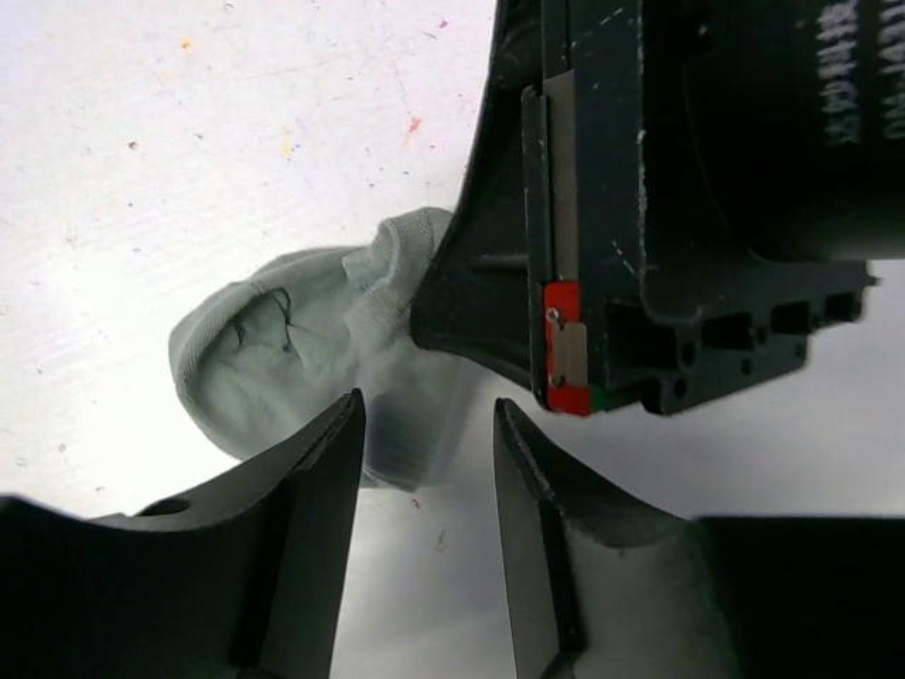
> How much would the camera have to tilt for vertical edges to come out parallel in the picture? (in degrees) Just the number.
82
